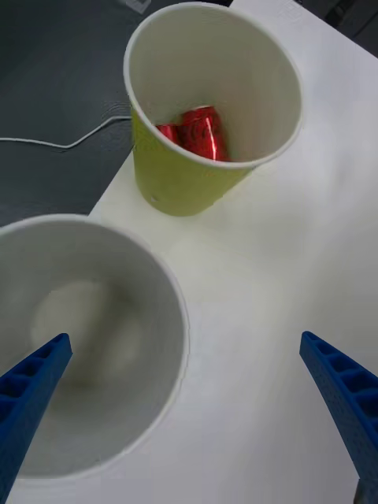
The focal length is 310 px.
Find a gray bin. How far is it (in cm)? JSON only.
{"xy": [178, 316], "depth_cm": 28.9}
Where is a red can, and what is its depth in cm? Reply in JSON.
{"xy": [201, 131], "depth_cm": 45.1}
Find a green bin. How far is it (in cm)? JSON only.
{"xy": [178, 184], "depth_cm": 38.2}
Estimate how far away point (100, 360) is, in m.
0.45
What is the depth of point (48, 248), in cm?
34.1
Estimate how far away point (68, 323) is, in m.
0.46
